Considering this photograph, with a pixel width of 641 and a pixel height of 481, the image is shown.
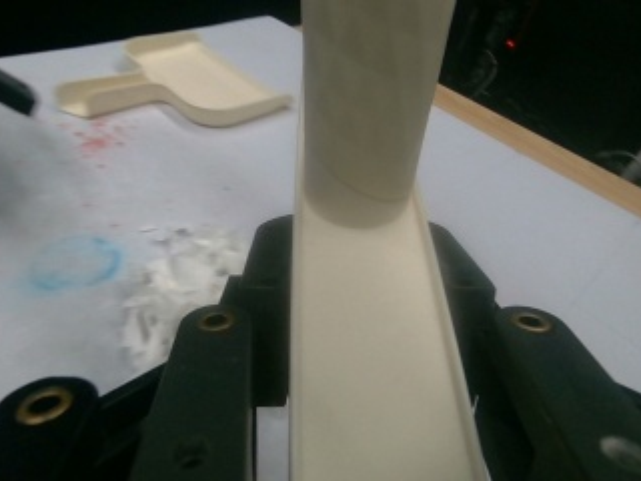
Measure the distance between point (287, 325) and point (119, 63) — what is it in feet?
1.51

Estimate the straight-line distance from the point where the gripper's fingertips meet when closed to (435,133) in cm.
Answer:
36.3

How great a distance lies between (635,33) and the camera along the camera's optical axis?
1342 mm

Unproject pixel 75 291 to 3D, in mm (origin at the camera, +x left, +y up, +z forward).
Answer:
(140, -29, 245)

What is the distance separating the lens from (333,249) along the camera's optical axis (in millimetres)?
88

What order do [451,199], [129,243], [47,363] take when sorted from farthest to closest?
[451,199] > [129,243] > [47,363]

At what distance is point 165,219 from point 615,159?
1.68m

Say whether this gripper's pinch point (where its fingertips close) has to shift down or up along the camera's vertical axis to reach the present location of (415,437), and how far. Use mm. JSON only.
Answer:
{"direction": "down", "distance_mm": 23}

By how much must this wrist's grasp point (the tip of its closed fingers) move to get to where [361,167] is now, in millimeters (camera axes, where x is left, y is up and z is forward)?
(-1, 21, -26)

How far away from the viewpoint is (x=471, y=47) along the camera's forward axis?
1.66 metres

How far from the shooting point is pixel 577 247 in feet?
1.12

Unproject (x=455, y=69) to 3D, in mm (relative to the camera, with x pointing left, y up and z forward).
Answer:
(-526, 668, 1699)

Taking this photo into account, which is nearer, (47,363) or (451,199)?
(47,363)

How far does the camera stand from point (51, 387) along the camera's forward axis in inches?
2.37

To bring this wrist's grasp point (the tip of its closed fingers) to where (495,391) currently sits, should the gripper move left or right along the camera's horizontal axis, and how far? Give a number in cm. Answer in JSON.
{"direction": "right", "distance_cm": 2.1}

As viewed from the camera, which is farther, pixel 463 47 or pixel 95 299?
pixel 463 47

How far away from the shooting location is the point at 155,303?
23.7cm

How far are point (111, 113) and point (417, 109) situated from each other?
0.37m

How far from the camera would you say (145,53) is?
458mm

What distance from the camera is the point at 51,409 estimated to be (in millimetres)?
58

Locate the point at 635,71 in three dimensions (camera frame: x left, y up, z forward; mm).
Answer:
(-991, 532, 1373)

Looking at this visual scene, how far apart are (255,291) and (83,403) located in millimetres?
34

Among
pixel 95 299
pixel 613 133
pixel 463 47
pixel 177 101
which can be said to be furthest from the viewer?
pixel 463 47

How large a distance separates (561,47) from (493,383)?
1.82 metres

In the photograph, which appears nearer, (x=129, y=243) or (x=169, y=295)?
(x=169, y=295)

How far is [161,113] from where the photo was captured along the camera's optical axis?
15.37 inches

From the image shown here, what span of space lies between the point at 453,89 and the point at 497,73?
0.19 m
